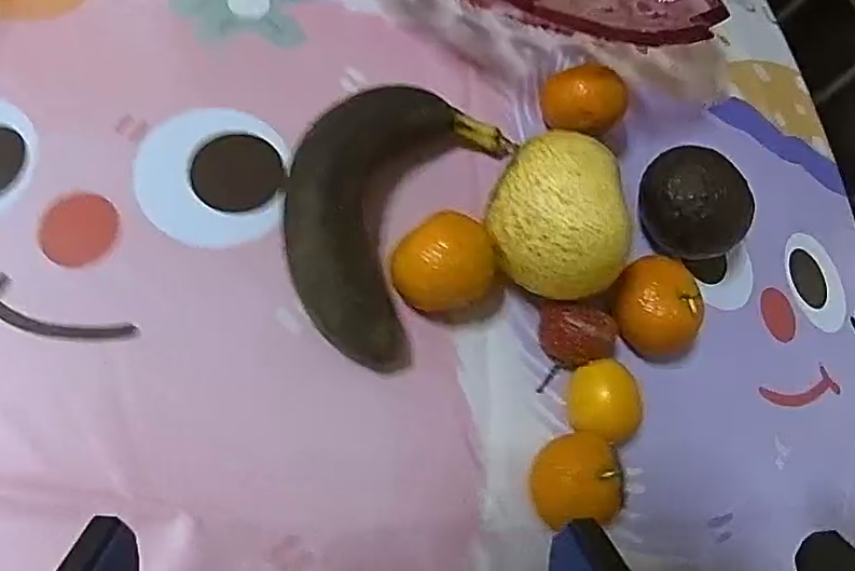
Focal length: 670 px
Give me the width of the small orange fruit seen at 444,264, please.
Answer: ~4.0cm
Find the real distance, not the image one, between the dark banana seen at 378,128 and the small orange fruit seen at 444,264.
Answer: ~6.7cm
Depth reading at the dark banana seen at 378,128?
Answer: ~25.9cm
